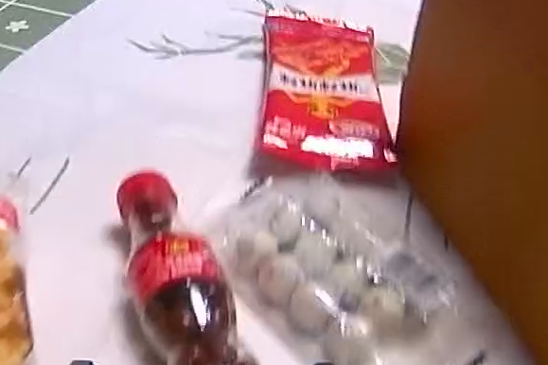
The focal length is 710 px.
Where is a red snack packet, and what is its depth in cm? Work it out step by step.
Location: (323, 112)
Opposite edges: (266, 89), (379, 95)
Size in pixels = sqrt((379 - 266)^2 + (95 - 89)^2) = 113 px
Physical size ≈ 5.4 cm
Depth = focal length * physical size / size in pixels = 710 * 5.4 / 113 = 33.9 cm
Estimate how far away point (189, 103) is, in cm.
33.5
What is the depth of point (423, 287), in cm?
23.1
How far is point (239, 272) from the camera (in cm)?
25.1
